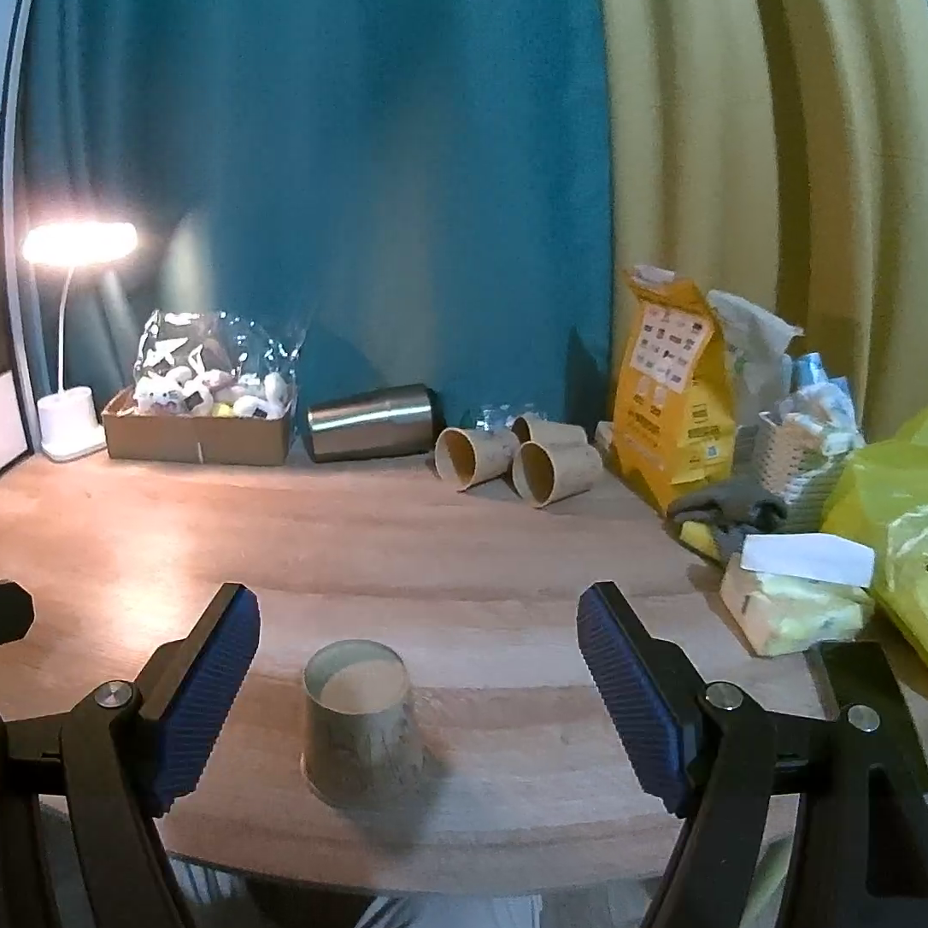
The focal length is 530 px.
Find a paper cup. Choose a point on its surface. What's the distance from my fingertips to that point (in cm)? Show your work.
Where the fingertips would meet: at (423, 593), depth ≈ 12.9 cm
Paper cup: at (551, 472), depth ≈ 58.4 cm
Ahead = object depth - fingertip depth = 58.4 - 12.9 = 45.5 cm
Right of the fingertips ≈ 14.9 cm
Down from the fingertips ≈ -0.9 cm
Straight-line distance = √(ahead² + right² + down²) = √(45.5² + 14.9² + (-0.9)²) = 47.9 cm
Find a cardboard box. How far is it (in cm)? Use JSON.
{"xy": [247, 441], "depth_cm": 63.0}
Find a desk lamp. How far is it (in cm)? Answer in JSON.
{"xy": [72, 433], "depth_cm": 64.2}
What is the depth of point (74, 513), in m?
0.504
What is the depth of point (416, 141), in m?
0.587
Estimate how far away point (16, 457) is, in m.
0.607
